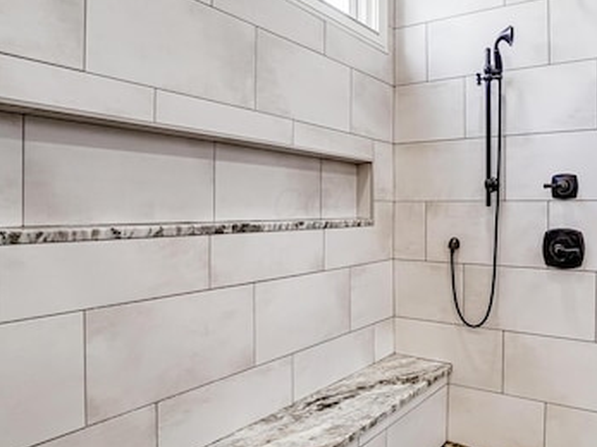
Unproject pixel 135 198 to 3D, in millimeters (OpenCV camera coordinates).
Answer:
(-462, -77, 1555)

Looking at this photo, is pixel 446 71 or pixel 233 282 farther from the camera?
pixel 446 71

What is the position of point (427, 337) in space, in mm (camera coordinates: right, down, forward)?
(660, 575, 2451)

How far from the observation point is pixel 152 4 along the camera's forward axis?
59.7 inches

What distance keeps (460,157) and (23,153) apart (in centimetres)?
172

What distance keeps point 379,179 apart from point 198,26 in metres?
1.14

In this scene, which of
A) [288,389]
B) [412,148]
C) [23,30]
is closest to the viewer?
[23,30]

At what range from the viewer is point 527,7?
2052mm

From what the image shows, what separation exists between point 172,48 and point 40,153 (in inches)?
19.1

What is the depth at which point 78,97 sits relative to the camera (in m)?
1.37

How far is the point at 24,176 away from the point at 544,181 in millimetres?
1869

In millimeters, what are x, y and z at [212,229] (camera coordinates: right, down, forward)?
(-267, 16, 1704)

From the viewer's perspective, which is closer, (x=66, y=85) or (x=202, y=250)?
(x=66, y=85)

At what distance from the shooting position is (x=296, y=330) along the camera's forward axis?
203 centimetres

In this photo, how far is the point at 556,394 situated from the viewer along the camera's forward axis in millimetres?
2035

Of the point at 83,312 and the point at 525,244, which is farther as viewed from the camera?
the point at 525,244

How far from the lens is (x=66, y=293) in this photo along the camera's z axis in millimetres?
1379

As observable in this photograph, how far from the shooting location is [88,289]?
1421mm

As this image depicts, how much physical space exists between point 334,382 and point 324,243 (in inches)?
24.3

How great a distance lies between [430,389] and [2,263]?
173 centimetres

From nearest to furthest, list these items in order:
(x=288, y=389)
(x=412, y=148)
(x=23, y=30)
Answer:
(x=23, y=30)
(x=288, y=389)
(x=412, y=148)

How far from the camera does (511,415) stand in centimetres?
217

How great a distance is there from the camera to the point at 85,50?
4.53 ft
